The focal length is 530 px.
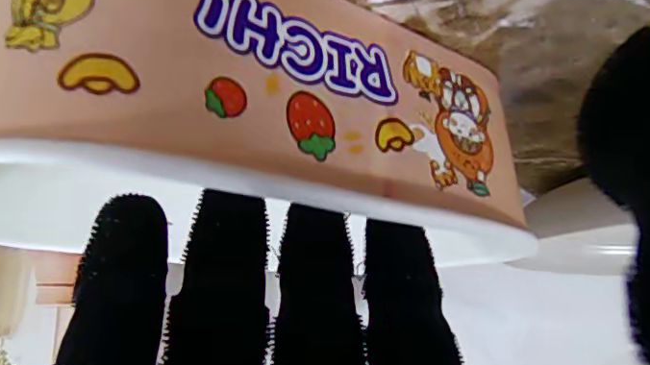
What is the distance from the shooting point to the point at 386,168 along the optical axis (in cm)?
11.5

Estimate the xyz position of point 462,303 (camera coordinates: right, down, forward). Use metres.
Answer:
(0.150, 0.131, 0.563)

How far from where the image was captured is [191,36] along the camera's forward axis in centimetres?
10.0

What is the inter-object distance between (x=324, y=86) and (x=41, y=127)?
5.6cm

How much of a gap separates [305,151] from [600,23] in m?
0.099

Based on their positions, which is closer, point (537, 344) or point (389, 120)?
point (389, 120)

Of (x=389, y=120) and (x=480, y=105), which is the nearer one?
(x=389, y=120)

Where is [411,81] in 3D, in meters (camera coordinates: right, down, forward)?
(0.022, -0.025, 0.135)

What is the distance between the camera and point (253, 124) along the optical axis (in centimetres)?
10.0

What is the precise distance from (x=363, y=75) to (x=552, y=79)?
0.089 meters

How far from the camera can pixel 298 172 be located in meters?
0.101

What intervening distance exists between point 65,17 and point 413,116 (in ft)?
0.253

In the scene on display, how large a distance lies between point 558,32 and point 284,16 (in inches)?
3.30

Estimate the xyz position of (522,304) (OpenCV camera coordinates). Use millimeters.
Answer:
(221, 136, 580)

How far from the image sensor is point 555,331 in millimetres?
581

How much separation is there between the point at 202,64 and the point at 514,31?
3.75 inches

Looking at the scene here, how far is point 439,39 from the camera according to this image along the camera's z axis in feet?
0.508

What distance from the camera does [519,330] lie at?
57.0 cm

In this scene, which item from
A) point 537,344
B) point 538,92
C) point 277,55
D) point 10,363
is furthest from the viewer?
point 537,344

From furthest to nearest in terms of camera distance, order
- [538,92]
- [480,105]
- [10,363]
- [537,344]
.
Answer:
1. [537,344]
2. [10,363]
3. [538,92]
4. [480,105]

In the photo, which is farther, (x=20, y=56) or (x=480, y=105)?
(x=480, y=105)

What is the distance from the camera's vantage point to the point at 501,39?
0.512 feet

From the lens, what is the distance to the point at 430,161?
126mm
